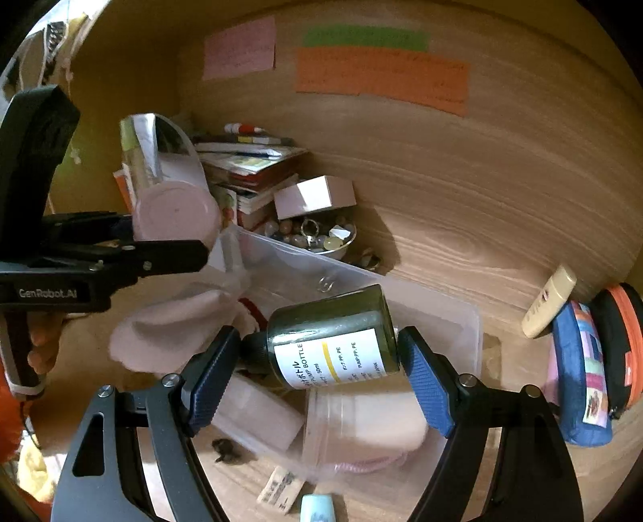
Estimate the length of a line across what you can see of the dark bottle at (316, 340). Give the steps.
Real size: about 3.7 cm
Opposite edges: (307, 302), (327, 385)
Apparent size = sqrt((327 - 307)^2 + (385 - 302)^2) = 85 px
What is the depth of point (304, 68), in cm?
23.2
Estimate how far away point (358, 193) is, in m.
0.302
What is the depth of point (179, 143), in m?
0.212
